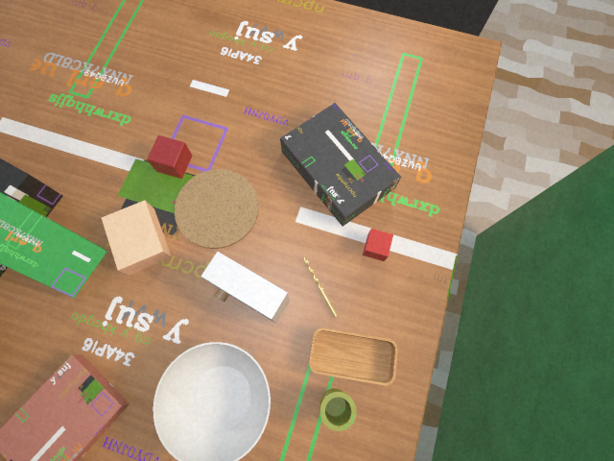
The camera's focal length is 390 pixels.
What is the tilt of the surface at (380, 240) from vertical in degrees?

90

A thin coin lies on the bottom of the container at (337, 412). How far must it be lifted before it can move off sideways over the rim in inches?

1.6

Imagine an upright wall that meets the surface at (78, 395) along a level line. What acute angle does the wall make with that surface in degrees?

90

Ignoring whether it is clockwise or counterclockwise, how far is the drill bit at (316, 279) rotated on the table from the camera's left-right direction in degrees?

62

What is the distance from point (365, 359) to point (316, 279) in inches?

3.6

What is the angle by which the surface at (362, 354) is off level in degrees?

0

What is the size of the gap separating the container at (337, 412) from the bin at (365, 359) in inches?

0.4

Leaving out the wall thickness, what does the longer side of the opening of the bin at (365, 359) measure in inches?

3.0

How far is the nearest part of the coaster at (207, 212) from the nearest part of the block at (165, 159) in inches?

0.3

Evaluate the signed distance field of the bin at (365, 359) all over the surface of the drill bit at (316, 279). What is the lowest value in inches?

0.5

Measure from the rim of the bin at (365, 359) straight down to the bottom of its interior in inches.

0.6

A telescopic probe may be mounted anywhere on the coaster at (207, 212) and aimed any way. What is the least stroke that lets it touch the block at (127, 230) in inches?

0.7

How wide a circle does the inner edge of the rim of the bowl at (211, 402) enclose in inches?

3.8

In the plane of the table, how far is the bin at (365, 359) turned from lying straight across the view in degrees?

9

